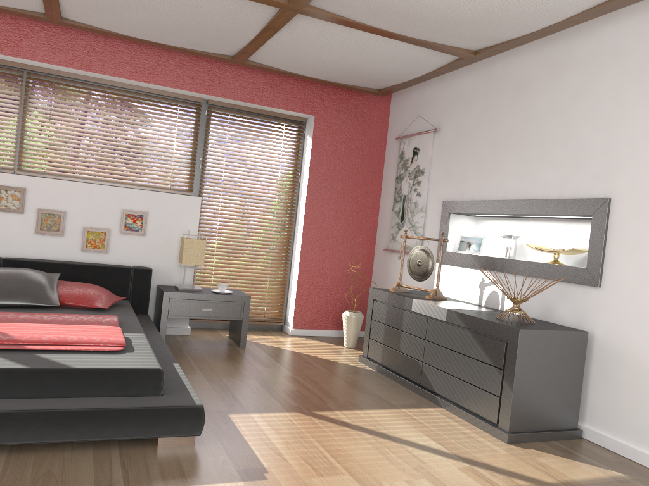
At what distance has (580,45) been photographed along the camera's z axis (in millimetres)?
3487

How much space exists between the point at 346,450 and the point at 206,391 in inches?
41.7

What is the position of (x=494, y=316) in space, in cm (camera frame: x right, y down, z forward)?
(104, 45, 345)

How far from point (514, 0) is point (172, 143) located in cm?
315

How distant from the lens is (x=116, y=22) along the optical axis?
13.1 ft

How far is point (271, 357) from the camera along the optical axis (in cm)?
436

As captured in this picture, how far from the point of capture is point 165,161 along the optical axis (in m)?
5.05

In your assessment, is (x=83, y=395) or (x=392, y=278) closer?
(x=83, y=395)

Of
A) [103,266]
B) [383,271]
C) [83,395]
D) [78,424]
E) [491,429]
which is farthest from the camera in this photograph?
[383,271]

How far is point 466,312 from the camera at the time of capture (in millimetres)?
3488

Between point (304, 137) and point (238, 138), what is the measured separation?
0.67 metres

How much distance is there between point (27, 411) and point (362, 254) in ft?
12.4

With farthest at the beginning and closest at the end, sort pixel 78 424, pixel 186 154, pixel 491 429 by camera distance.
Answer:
1. pixel 186 154
2. pixel 491 429
3. pixel 78 424

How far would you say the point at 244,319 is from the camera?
461 centimetres

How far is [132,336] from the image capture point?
10.4 feet

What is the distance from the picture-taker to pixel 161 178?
4.99m

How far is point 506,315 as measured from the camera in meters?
3.29

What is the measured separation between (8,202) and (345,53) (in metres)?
2.78

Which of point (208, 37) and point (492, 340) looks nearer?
point (492, 340)

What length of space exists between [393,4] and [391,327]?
2.21 metres

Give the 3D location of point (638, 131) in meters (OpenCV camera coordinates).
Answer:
(1.71, -0.61, 3.06)

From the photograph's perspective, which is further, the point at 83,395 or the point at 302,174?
the point at 302,174

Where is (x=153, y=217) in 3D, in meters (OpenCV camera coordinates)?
(-1.44, -0.21, 4.71)
